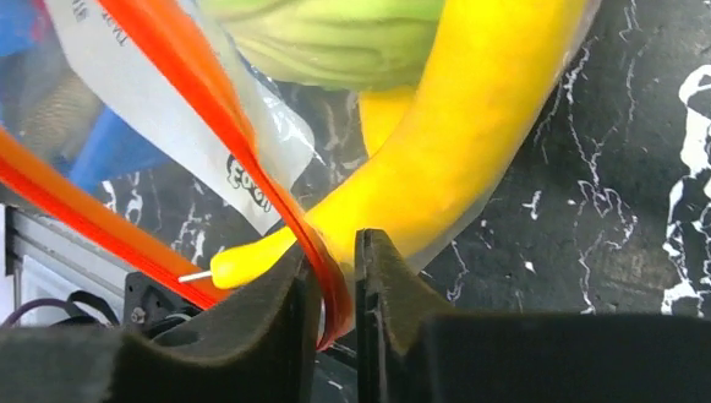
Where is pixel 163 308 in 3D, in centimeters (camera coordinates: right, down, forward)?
(-16.9, 9.3, 47.5)

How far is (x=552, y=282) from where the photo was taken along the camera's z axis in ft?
0.947

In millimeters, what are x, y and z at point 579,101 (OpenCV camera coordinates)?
(115, -52, 268)

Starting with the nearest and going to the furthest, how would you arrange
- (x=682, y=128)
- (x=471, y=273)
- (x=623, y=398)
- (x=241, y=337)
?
(x=623, y=398) < (x=241, y=337) < (x=682, y=128) < (x=471, y=273)

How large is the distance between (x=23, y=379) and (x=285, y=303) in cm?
6.4

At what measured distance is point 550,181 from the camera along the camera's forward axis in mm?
281

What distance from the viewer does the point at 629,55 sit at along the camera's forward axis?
0.252m

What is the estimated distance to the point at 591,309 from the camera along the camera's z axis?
10.98 inches

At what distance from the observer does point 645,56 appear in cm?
24.8

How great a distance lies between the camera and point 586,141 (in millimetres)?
268

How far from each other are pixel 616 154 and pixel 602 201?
25 millimetres

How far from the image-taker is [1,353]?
3.4 centimetres

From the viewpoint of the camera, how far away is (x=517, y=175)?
29.1 centimetres

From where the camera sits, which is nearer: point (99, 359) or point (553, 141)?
point (99, 359)

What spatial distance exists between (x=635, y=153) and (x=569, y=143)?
0.032m

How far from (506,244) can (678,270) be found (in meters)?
0.086

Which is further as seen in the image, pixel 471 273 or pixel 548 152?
pixel 471 273

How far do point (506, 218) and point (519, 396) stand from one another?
0.277 meters

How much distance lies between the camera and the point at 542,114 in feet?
0.914

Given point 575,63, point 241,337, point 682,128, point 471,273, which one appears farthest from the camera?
point 471,273

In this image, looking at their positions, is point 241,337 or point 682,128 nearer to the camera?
point 241,337

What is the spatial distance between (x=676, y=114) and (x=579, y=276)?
0.308 ft

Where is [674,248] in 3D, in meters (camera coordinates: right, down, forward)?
(0.155, 0.022, 0.253)
